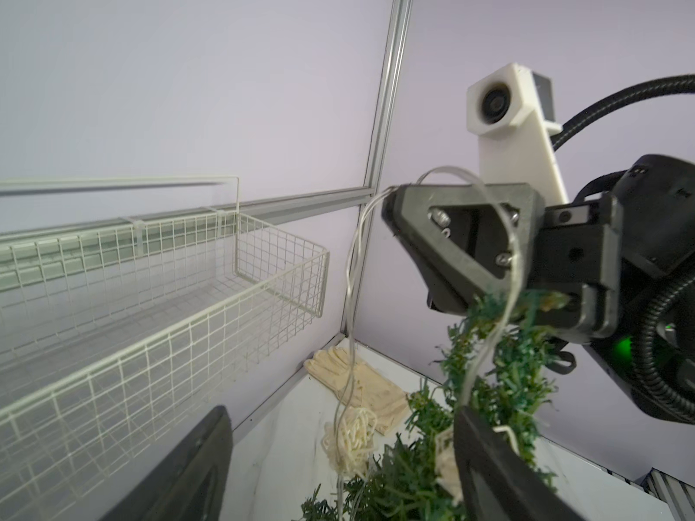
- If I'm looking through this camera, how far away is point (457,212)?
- about 16.8cm
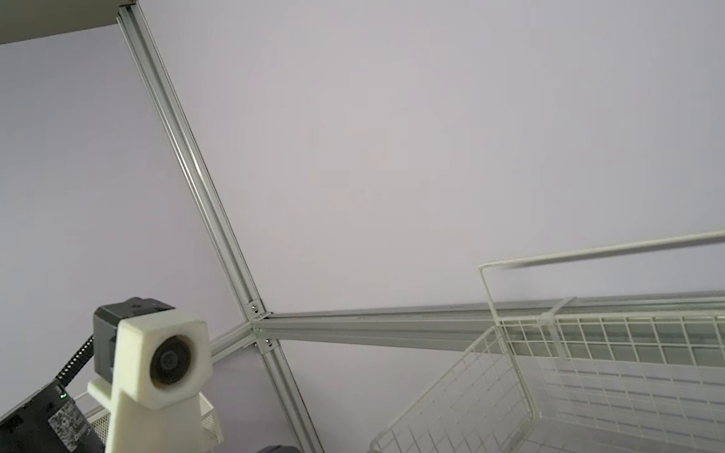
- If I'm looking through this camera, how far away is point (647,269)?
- about 29.4cm
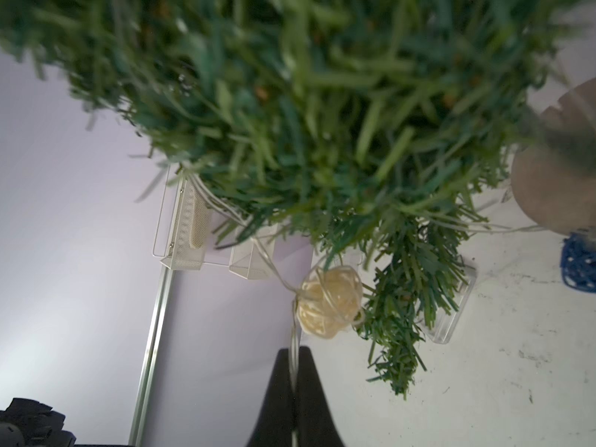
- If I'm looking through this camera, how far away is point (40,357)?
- about 61.4cm
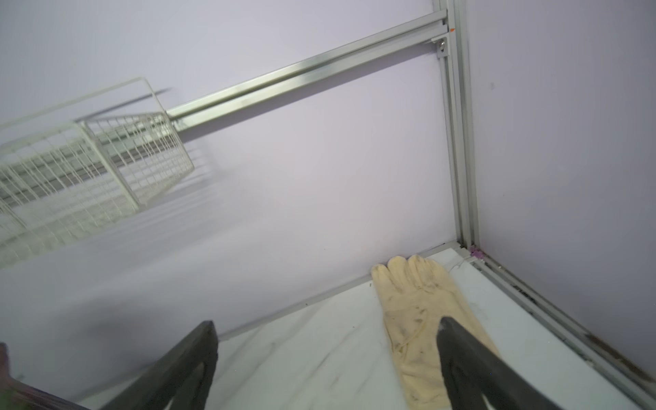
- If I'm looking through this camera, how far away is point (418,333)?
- about 35.2cm
